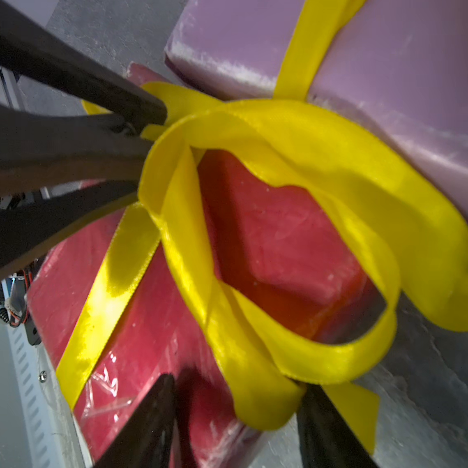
In the gripper's own coordinates, how far up or down is the long yellow ribbon near <380, 197> from its approach axis?
Up: 6.5 cm.
My fingers vs the long yellow ribbon near <380, 197>: how far apart, left to right?
Right: 3.6 cm.
